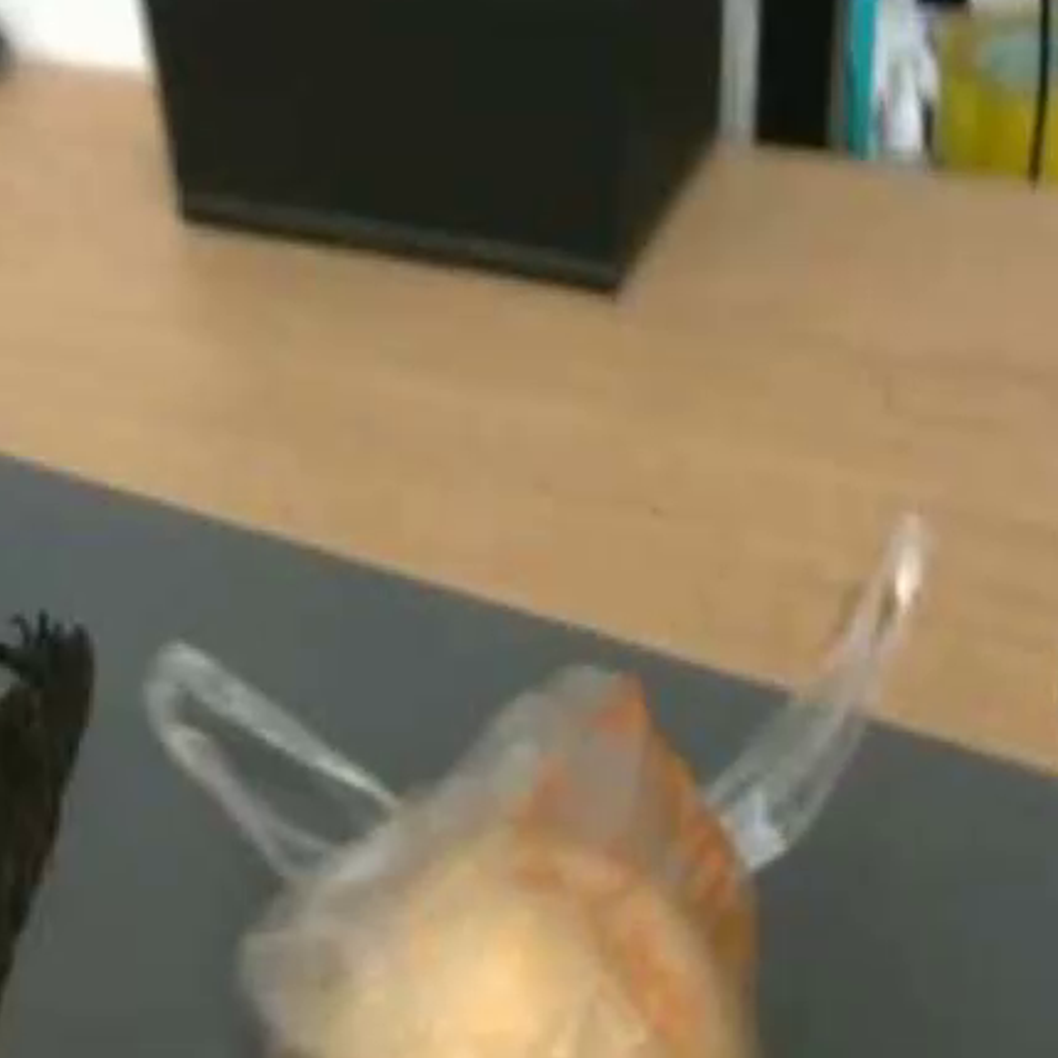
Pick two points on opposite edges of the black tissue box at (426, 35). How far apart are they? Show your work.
True span ≈ 23.2 cm
Endpoints: (146, 35), (721, 35)
Apparent span = 721 - 146 = 575 px
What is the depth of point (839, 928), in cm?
25.2
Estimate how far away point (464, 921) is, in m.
0.187
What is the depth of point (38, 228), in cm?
52.0
